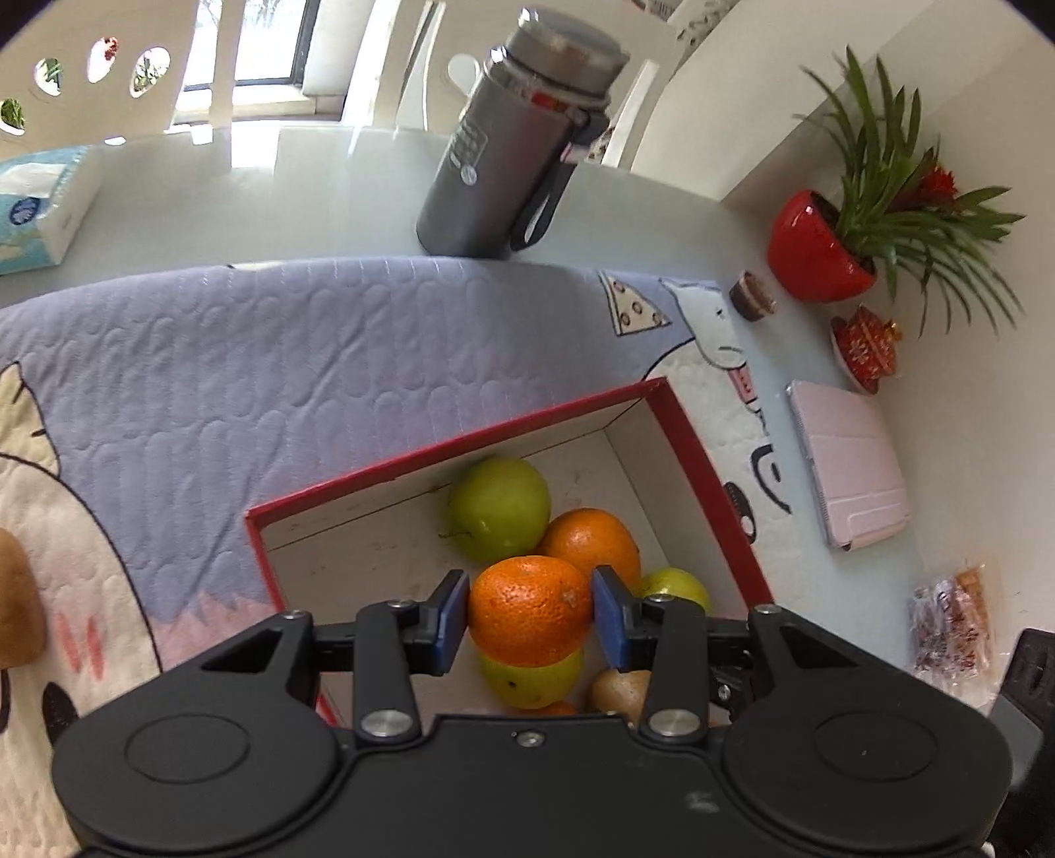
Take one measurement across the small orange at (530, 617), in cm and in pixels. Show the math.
Actual size ≈ 3.1 cm
Endpoints: (530, 556), (530, 666)
Size in the image = 666 - 556 = 110 px
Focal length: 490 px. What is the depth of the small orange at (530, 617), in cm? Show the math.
Distance from the camera = focal length × actual size / size in the image = 490 × 3.1 / 110 = 13.8 cm
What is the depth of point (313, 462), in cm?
22.5
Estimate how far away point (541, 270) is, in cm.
31.6
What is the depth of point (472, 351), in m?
0.279
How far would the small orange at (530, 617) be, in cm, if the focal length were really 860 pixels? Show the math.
Distance from the camera = focal length × actual size / size in the image = 860 × 3.1 / 110 = 24.2 cm
